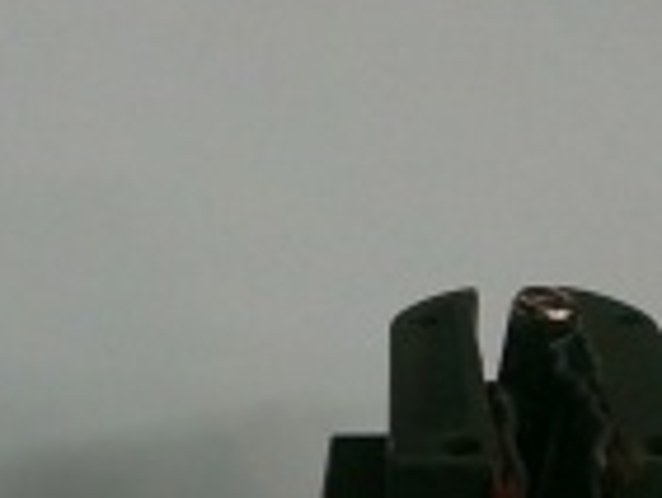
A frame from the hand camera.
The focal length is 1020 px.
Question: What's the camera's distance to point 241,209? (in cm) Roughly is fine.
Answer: 18 cm

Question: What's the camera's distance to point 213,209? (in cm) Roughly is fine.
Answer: 18 cm

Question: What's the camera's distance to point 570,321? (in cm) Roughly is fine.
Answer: 10 cm

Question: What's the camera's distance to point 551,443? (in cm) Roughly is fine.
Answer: 9 cm

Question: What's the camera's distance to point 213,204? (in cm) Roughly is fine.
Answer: 18 cm

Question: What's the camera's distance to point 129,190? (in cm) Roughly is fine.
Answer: 18 cm

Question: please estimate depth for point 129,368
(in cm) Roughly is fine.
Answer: 15 cm

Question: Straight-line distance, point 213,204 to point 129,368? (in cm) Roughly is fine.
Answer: 4 cm

